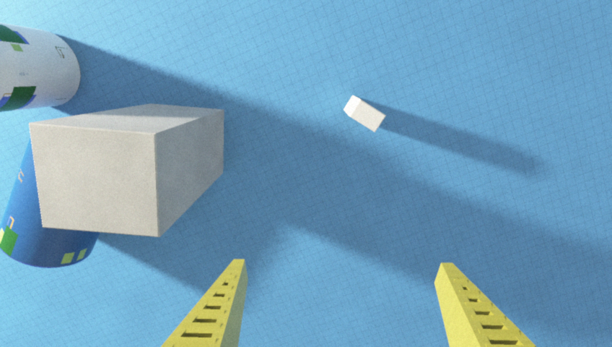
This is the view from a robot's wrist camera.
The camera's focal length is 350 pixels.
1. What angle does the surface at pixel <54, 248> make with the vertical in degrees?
54
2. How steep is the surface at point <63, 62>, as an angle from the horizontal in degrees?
90
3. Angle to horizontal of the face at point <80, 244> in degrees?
66
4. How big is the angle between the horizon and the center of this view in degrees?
75
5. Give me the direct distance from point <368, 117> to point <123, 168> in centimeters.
16.9
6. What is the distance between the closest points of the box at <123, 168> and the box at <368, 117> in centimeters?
11.0
